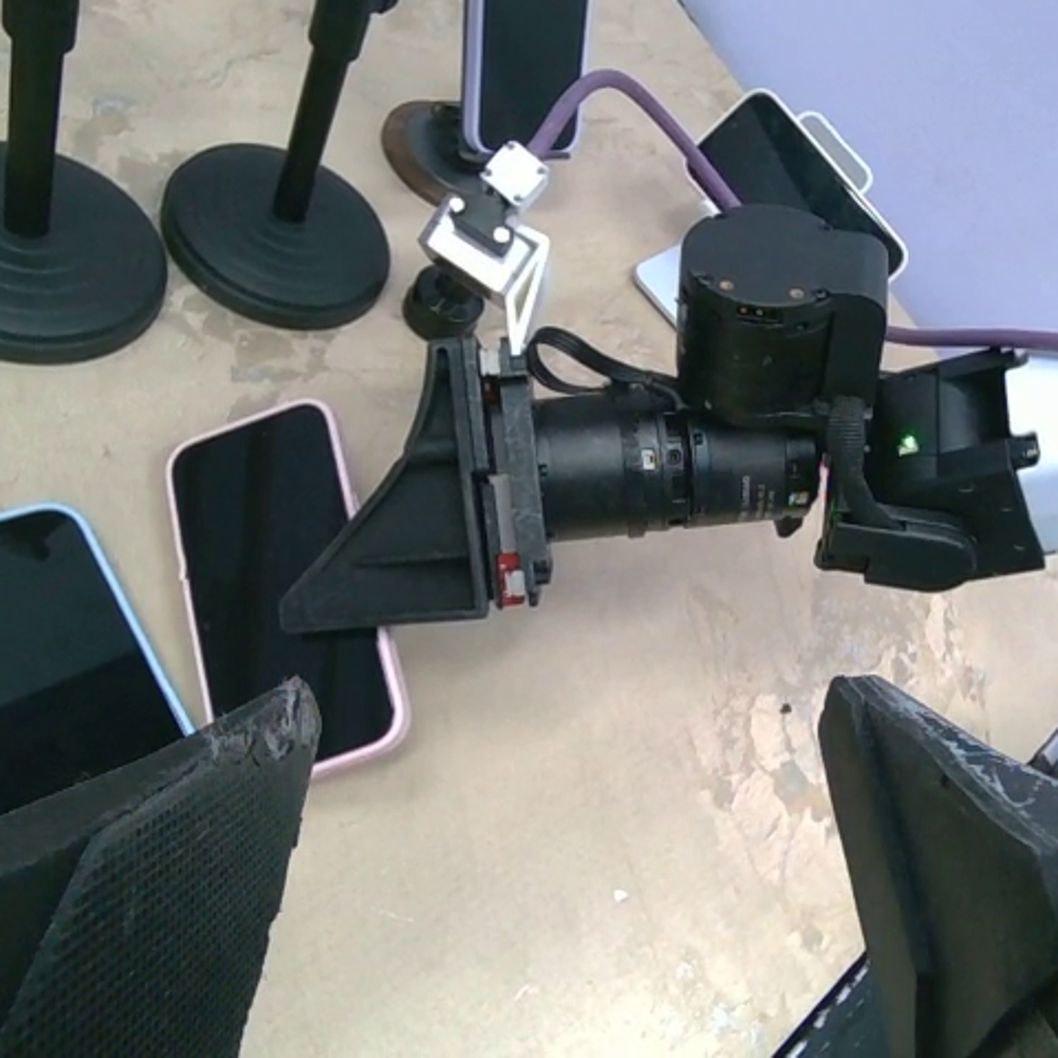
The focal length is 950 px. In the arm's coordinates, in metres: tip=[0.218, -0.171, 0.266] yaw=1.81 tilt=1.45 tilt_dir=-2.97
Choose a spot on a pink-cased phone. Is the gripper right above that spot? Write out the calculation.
Pink-cased phone: pixel (380, 748)
Spot straight below the gripper: (256, 966)
Offset right in the picture: about 0.025 m
Offset up in the picture: about 0.077 m
Picture right, in the arm's axes = (cos(yaw), sin(yaw)) = (cos(1.81), sin(1.81)) = (-0.237, 0.972)
Picture up, in the arm's axes = (-sin(yaw), cos(yaw)) = (-0.972, -0.237)
Move = offset right * picture right + offset up * picture up = 0.025 * (-0.237, 0.972) + 0.077 * (-0.972, -0.237) = (-0.081, 0.006) m
Target = tip + move = (0.218, -0.171) + (-0.081, 0.006) = (0.137, -0.165) m
Length of the move = sqrt((-0.081)^2 + 0.006^2) = 0.081 m
Lined up (within 0.02 m)? 0.081 >= 0.02, so no
